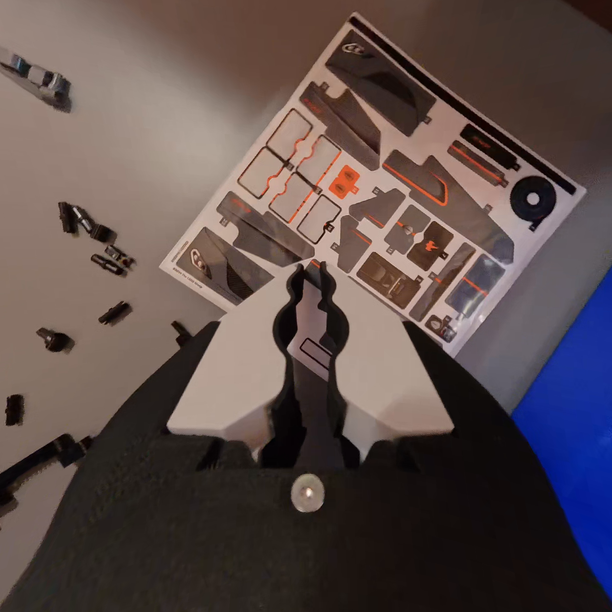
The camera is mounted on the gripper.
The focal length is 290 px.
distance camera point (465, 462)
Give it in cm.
5.9 cm
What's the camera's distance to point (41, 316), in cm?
16.5 cm
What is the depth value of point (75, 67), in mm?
153 mm
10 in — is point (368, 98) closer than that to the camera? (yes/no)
yes
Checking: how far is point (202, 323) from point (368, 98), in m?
0.150 m
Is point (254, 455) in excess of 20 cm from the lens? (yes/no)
no
